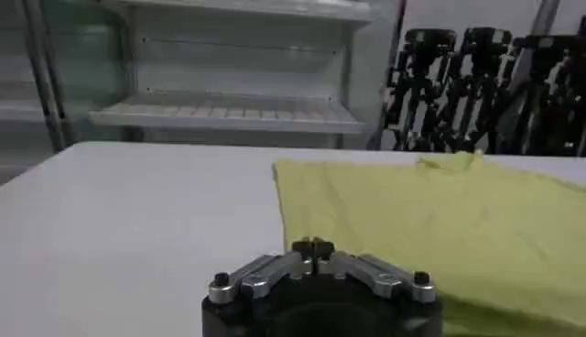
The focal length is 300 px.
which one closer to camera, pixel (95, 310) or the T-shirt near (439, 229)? Pixel (95, 310).
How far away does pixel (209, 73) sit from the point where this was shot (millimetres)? Roughly 1287 millimetres.
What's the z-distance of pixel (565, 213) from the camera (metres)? Roughly 0.421 metres.
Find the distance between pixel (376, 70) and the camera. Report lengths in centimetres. Roughly 96.9 centimetres.
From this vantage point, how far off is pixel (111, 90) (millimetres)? Roughly 1104 millimetres.
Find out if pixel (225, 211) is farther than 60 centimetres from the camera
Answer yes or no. No.
